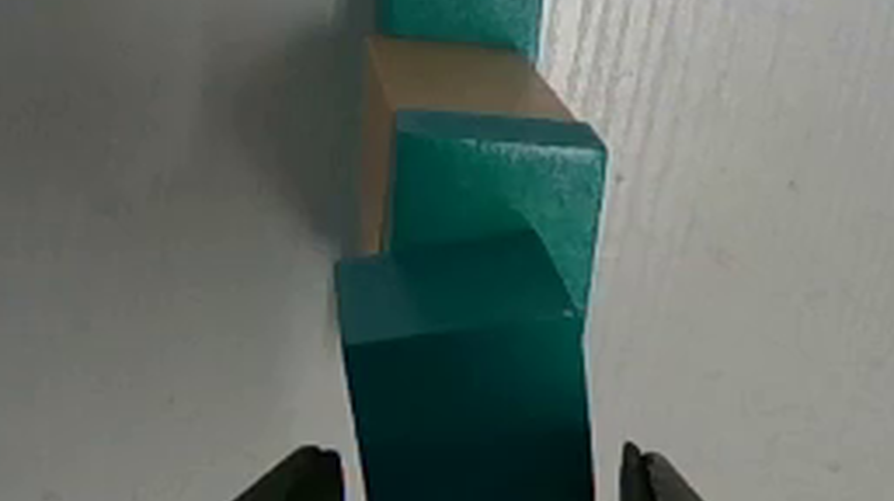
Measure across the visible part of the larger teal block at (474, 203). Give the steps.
Real size ≈ 2.5 cm
Edge pixels: (392, 193), (599, 219)
Size in the image = √((599 - 392)² + (219 - 193)²) = 209 px
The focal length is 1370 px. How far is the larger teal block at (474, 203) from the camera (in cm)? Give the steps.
Distance from the camera = focal length · real size / size in the image = 1370 · 2.5 / 209 = 16.4 cm
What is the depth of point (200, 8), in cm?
22.9
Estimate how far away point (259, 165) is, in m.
0.24
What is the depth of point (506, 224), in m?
0.16
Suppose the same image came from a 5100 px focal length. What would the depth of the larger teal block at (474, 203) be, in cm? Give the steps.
Distance from the camera = focal length · real size / size in the image = 5100 · 2.5 / 209 = 61.0 cm
